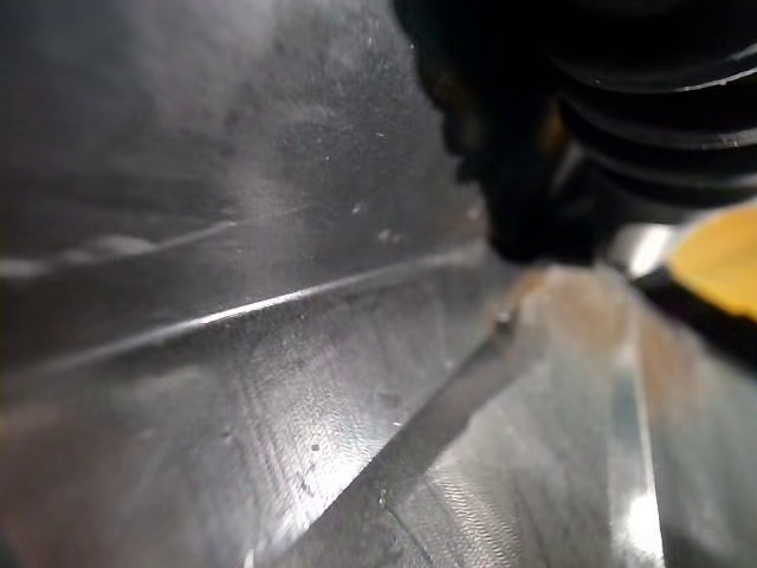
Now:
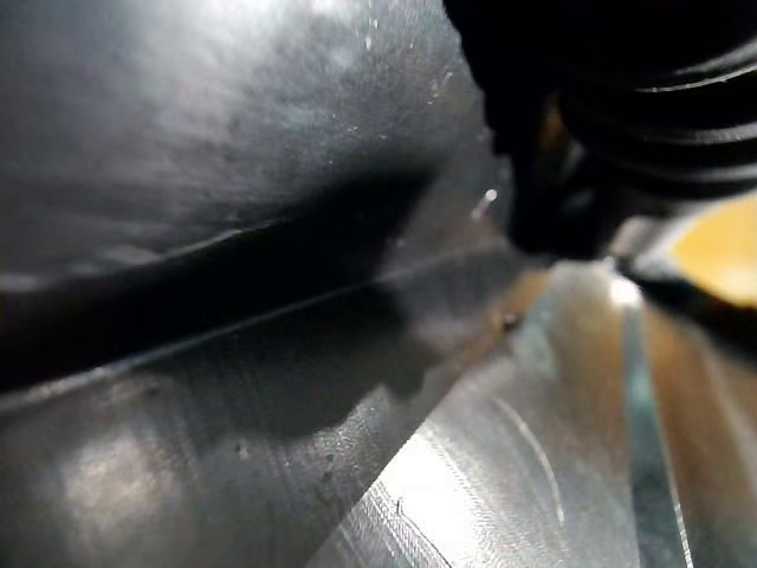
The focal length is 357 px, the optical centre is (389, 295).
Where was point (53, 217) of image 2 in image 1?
on the gripper
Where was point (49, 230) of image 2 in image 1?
on the gripper
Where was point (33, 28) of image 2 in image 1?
on the gripper
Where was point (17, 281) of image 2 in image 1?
on the gripper
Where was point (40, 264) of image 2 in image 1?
on the gripper
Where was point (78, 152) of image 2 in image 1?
on the gripper
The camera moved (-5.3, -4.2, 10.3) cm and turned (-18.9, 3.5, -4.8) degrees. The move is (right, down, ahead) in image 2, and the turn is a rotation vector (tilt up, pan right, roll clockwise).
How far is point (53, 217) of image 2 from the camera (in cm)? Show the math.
Match in image 1: it moves with the camera, so can't triangulate
Depth by eye ≈ 4.3 cm
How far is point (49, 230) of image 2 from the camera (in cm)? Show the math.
Match in image 1: it moves with the camera, so can't triangulate
Depth by eye ≈ 4.4 cm
